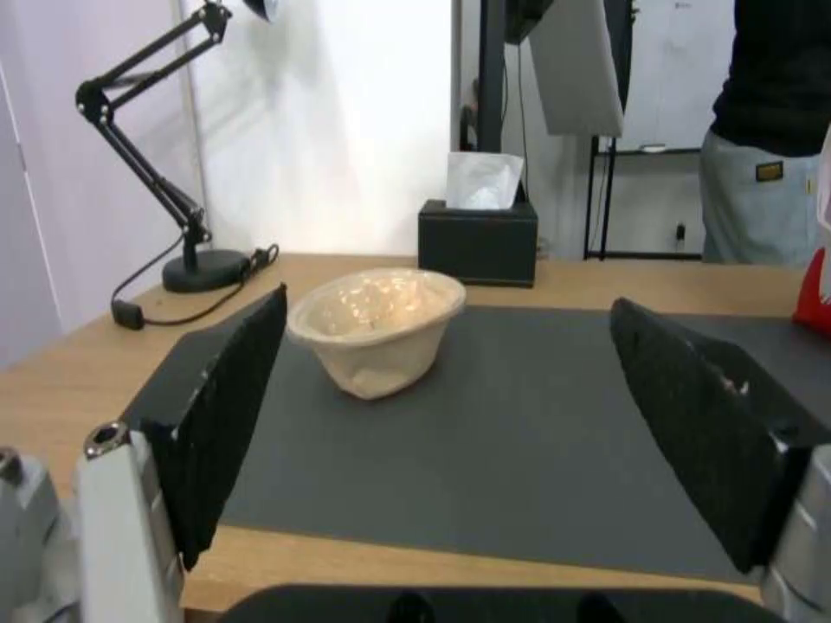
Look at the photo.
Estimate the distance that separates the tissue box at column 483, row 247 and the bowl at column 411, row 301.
around 23.1 centimeters
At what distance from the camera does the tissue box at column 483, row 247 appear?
around 71.6 centimeters
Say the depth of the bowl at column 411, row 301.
around 53.4 centimeters
